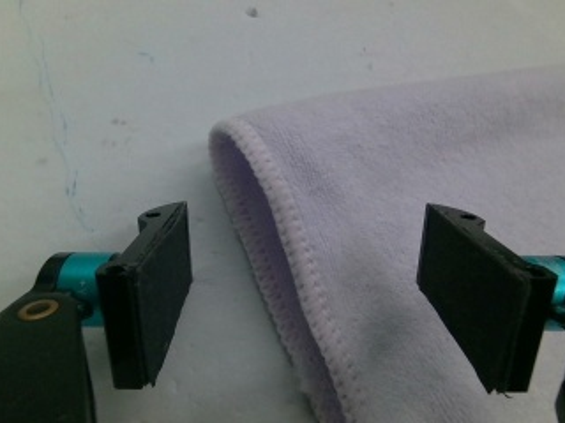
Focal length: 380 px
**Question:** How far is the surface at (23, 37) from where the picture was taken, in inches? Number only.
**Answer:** 5.2

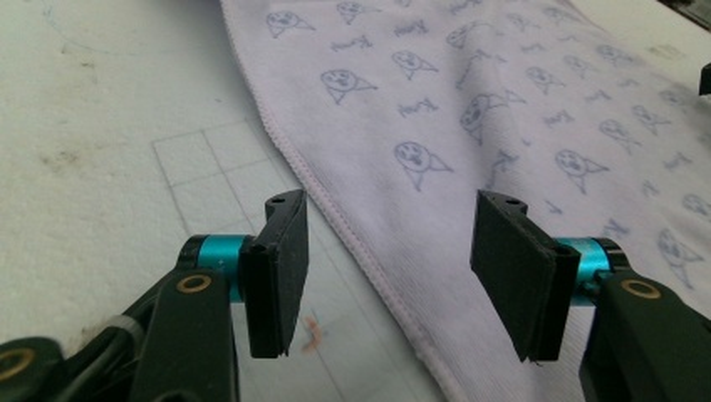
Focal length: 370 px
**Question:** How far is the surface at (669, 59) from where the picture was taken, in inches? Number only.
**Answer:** 13.3

